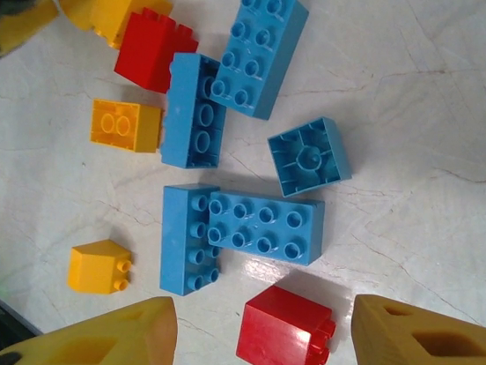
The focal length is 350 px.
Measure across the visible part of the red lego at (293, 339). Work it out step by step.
Real span ≈ 5.2 cm
Edge pixels: (242, 318), (329, 355)
Span in the image = √((329 − 242)² + (355 − 318)²) = 95 px
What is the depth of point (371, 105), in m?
0.175
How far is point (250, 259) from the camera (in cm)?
21.5
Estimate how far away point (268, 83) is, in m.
0.185
